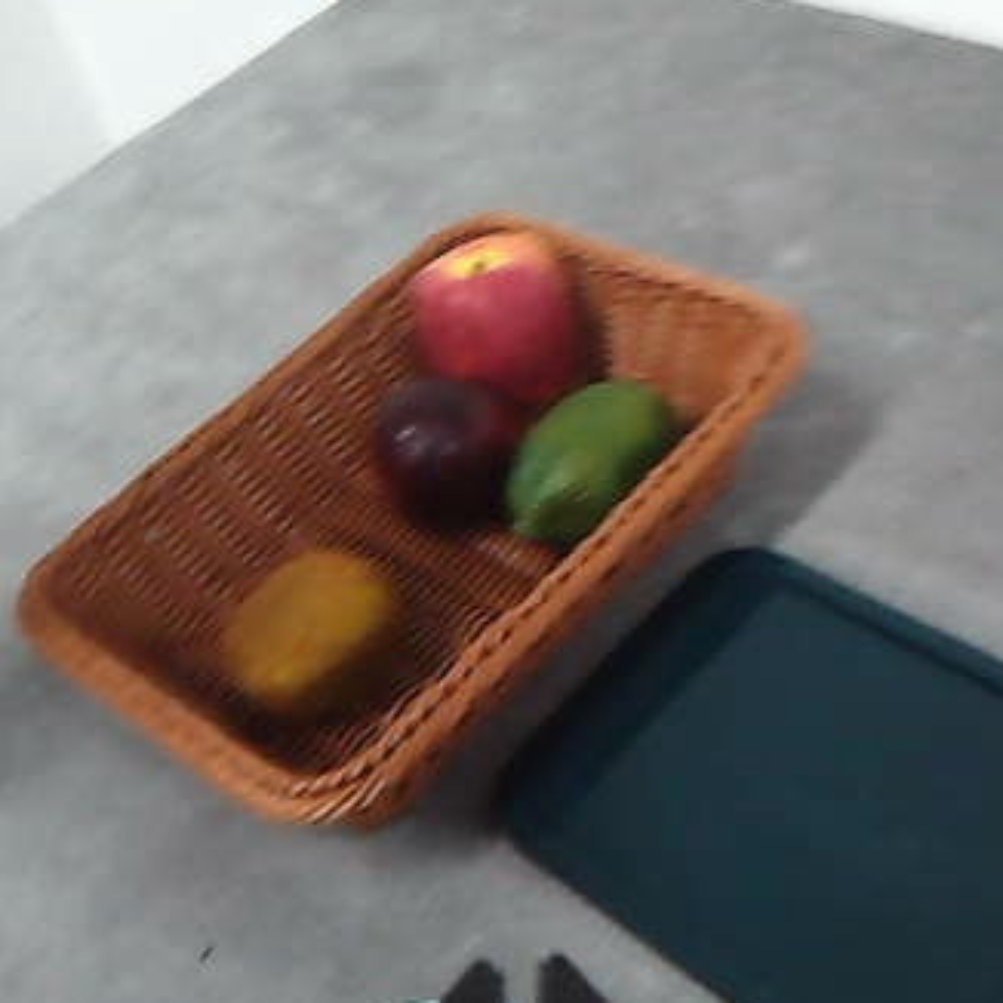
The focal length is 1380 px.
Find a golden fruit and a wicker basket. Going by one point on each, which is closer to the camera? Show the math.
Golden fruit: pixel (312, 626), depth ≈ 50.8 cm
Wicker basket: pixel (167, 539), depth ≈ 57.4 cm
Comparison: 50.8 < 57.4
Closer to the camera: golden fruit
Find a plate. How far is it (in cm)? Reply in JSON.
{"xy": [967, 878], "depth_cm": 45.1}
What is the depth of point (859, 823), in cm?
47.2
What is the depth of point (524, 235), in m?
0.598
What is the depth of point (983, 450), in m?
0.570
